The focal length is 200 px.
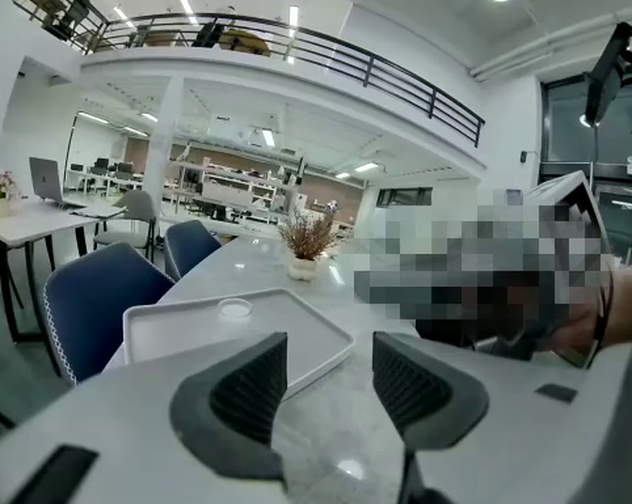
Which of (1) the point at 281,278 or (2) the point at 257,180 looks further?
(2) the point at 257,180

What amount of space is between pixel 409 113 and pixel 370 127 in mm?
683

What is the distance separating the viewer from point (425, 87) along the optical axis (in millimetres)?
2569

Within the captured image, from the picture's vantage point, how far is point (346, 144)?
4.290 m

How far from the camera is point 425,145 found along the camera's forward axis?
2.674 metres

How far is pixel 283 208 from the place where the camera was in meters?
3.095

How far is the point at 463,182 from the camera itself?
343.8 cm

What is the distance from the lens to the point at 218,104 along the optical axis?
333.8 centimetres

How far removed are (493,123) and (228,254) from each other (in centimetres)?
500.2

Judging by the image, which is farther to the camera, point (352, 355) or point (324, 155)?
point (324, 155)

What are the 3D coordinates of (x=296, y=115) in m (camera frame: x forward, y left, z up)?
(3.342, 0.401, 2.626)

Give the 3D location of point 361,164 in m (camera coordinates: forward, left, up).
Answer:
(4.893, -1.190, 2.348)

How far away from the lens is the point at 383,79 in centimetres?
246.4

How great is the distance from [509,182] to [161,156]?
17.996 ft

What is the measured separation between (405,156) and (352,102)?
2265mm

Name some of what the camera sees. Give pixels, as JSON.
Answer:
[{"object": "dish", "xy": [234, 309]}]

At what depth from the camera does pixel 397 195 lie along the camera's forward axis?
563.7 cm

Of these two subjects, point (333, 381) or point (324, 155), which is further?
point (324, 155)
